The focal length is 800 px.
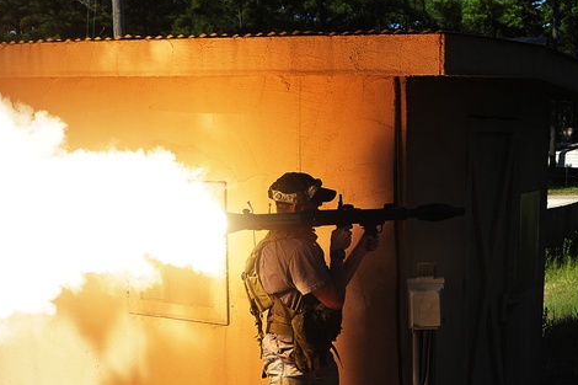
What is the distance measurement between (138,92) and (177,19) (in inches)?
1134

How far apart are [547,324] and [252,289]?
7.09 m

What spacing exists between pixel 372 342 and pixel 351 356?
0.17 m

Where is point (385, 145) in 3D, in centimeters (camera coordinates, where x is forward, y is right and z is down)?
(510, 61, -30)

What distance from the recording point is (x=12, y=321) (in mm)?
6885

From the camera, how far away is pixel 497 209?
20.2 ft

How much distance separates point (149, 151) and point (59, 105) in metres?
0.96

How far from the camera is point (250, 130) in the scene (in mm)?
5561

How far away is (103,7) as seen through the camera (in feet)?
110

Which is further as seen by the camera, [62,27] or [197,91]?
[62,27]

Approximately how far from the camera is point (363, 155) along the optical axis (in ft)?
17.0

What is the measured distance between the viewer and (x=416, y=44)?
15.7ft

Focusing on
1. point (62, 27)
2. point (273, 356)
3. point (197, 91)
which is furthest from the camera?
point (62, 27)

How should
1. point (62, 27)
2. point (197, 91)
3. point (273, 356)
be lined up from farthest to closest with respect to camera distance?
point (62, 27) → point (197, 91) → point (273, 356)

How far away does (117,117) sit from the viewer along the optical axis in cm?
618

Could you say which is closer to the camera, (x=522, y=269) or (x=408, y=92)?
(x=408, y=92)

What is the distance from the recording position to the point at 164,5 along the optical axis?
3466 cm

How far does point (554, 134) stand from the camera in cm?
4129

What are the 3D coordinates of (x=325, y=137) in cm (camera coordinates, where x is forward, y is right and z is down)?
(529, 24, -36)

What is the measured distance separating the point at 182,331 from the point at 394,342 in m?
1.63

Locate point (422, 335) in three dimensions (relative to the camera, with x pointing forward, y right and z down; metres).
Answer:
(4.98, 0.84, 0.90)

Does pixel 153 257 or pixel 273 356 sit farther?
pixel 153 257

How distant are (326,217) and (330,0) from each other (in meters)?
32.0
